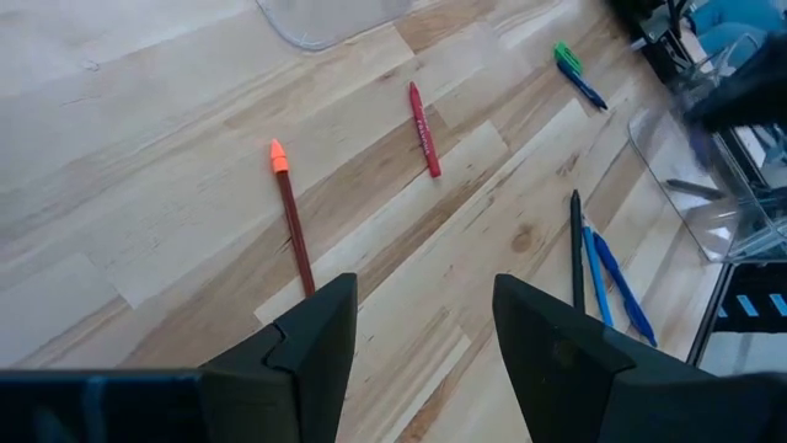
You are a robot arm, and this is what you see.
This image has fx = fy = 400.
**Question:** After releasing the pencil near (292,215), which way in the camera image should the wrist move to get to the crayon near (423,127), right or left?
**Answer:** Right

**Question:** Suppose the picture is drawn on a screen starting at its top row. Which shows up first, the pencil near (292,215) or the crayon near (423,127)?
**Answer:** The crayon

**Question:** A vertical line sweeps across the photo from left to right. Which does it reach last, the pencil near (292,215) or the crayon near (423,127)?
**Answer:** The crayon

